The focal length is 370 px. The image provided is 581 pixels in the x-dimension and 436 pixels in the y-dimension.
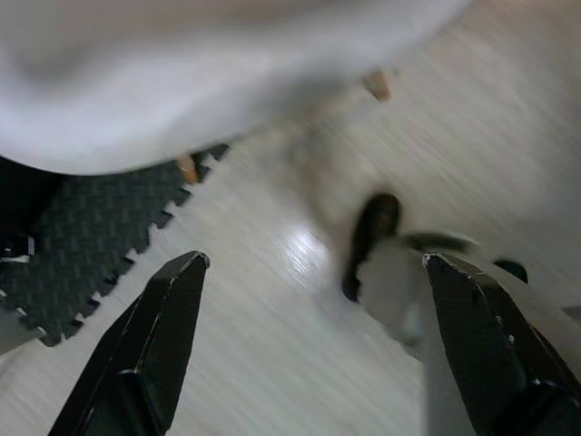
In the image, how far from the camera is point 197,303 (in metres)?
0.105

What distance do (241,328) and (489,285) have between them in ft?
1.974

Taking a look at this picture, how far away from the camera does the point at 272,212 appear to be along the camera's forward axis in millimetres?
619

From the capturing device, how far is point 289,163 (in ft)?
2.001

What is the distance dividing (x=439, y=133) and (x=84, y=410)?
1.980 ft

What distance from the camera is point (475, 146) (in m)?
0.574

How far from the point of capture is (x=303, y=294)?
2.049 feet

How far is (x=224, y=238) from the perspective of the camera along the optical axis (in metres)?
0.629

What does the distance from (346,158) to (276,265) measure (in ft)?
0.696

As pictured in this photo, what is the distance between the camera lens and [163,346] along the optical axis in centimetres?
7.7

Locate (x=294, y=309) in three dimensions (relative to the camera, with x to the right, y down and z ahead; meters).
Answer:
(0.002, 0.156, 0.628)

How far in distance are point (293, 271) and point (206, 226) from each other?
16.6 cm

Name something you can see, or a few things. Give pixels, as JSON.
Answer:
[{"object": "dark mat", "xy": [81, 264]}]

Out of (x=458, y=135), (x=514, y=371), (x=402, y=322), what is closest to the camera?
(x=514, y=371)

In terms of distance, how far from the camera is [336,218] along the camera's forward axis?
0.608m

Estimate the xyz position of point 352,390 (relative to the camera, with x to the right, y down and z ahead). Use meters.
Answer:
(0.100, 0.292, 0.621)

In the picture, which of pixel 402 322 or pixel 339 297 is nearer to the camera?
pixel 402 322
